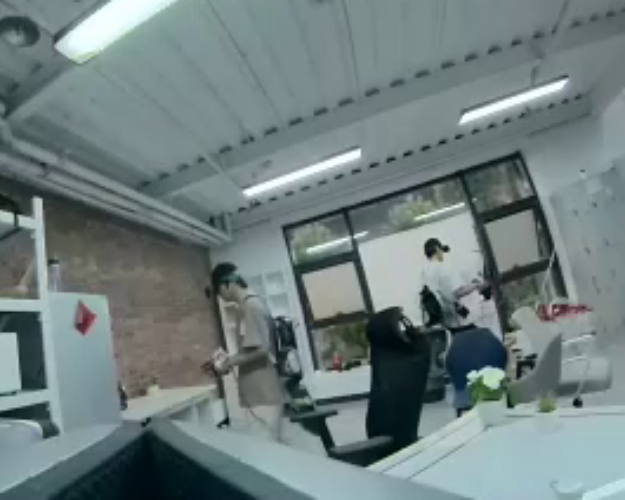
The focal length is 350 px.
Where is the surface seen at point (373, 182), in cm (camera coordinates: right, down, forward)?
(84.1, -88.9, 509.8)

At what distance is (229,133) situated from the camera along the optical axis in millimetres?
3130

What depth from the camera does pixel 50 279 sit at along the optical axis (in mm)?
1520

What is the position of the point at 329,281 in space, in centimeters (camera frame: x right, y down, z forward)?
(23.0, 43.2, 514.9)

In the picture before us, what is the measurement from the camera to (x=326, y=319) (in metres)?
5.080

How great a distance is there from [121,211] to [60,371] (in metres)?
2.037

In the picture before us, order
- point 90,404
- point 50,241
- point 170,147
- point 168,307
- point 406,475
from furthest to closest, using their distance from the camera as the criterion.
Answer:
point 168,307 > point 170,147 > point 50,241 > point 90,404 > point 406,475

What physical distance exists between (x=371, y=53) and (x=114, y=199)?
2.421 m

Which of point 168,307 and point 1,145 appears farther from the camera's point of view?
point 168,307

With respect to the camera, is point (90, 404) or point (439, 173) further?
point (439, 173)

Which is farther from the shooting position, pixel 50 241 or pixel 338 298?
pixel 338 298

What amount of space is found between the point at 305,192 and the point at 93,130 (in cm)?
325.6

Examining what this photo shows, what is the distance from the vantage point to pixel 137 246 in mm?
3324

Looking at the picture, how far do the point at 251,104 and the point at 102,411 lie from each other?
2517 millimetres

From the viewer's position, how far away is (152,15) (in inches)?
48.86

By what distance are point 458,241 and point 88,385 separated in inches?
186.83

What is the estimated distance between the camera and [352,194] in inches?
207.27

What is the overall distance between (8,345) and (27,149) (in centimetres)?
130.6

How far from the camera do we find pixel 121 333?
2.690 m

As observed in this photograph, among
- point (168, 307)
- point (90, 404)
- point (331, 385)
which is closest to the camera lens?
point (90, 404)

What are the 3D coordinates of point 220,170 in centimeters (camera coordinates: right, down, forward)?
(-84.7, -77.1, 335.6)

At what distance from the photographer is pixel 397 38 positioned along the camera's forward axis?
2.639 m

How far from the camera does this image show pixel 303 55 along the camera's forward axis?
2482mm
